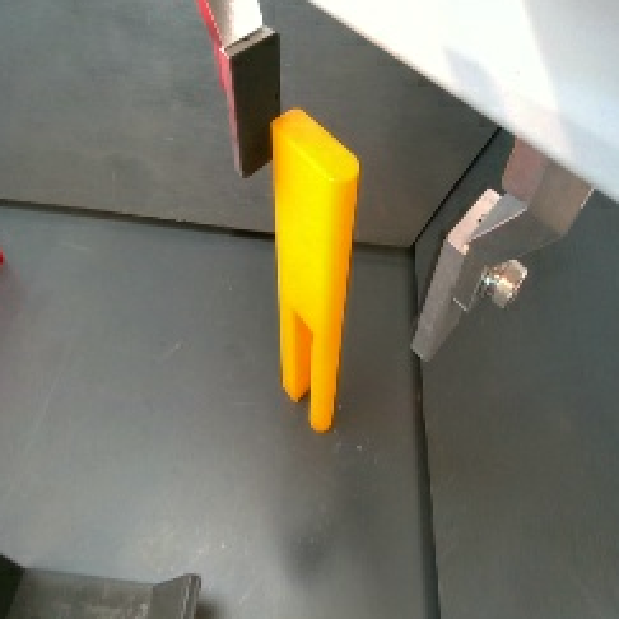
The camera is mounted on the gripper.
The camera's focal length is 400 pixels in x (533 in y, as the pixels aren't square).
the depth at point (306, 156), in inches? around 5.7 in
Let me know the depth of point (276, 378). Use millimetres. around 274 mm
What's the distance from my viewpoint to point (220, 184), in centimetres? around 32.9 cm
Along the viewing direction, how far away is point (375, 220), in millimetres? around 324 mm
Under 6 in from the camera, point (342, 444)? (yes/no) no
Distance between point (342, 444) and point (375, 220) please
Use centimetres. around 14.2 cm
